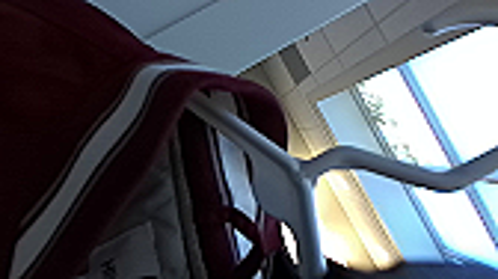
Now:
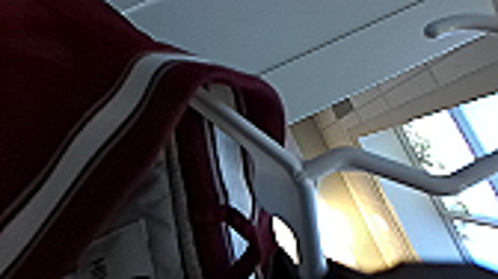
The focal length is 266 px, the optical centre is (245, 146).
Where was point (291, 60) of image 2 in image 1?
[195, 12]
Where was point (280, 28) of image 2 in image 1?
out of view
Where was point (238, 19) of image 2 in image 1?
out of view
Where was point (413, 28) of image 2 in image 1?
out of view
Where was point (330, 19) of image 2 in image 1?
out of view
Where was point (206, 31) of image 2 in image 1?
out of view
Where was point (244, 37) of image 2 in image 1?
out of view
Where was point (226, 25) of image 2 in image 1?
out of view
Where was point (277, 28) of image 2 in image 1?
out of view
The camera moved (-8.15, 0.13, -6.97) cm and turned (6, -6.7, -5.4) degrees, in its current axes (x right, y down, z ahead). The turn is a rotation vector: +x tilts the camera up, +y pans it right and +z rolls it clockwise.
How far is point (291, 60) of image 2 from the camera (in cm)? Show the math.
Same point in image 1: (195, 12)
Lens distortion: small
With the camera's turn undone = (195, 12) rotated by (-6, 6.7, 5.4) degrees = (239, 44)
Disparity in x = 239 - 291 = -52 px
Pixels from centre = 239 - 245 = -6 px
Depth = (focal length * move right - pixels from centre * move ahead) / disparity = (266 * (-8.15) - (-6) * (-6.97)) / (-52) = (-2167.9 - 41.82) / (-52) = -2209.72 / (-52) = 42.5 cm
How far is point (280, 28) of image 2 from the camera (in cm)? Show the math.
Same point in image 1: out of view, so can't triangulate
Estimated depth ~ 40.7 cm
